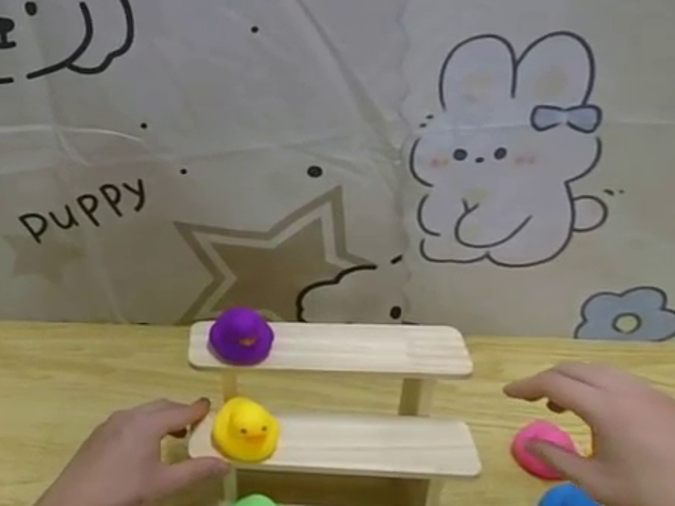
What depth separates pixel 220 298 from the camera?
78.6 centimetres

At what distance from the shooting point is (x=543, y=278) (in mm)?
808

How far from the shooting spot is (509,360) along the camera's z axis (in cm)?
81.5

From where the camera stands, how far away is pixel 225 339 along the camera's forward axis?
0.547m

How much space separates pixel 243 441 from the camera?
52.8 cm

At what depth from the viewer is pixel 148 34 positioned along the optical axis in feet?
1.981

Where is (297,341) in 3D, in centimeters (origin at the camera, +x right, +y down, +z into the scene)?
(-3.2, 7.4, 58.4)

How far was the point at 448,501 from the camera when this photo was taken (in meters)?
0.672

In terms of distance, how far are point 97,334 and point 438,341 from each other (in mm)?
378

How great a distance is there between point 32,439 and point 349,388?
30.2 centimetres

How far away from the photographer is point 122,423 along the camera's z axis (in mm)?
508

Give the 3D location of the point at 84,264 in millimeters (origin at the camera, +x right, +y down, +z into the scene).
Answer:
(-262, 16, 753)

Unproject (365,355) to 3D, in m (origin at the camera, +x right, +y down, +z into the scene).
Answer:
(0.016, 0.082, 0.577)

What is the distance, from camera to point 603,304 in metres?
0.829
